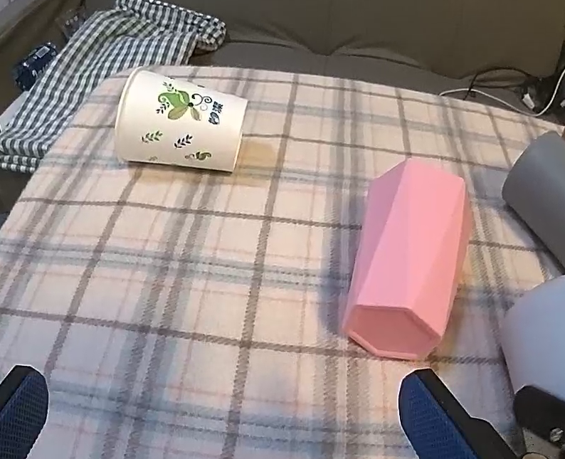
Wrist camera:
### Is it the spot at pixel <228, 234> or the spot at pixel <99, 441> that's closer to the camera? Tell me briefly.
That's the spot at pixel <99, 441>.

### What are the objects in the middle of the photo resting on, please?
A plaid cloth

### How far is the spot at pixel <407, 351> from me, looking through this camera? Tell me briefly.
Maybe 0.213 metres.

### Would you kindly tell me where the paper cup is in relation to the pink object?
The paper cup is to the left of the pink object and farther back.

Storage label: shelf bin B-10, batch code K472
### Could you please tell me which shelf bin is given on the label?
Bin B-10

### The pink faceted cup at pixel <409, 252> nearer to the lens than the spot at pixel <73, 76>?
yes

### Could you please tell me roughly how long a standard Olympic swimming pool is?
A standard Olympic swimming pool is 50 metres long.

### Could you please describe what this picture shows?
A white paper cup with a green leafy design and a pink faceted cup lie on their sides on a plaid cloth, with grey and whitish objects at the right edge and dark gripper fingers at the bottom.

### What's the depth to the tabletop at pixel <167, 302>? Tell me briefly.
0.236 metres, roughly.

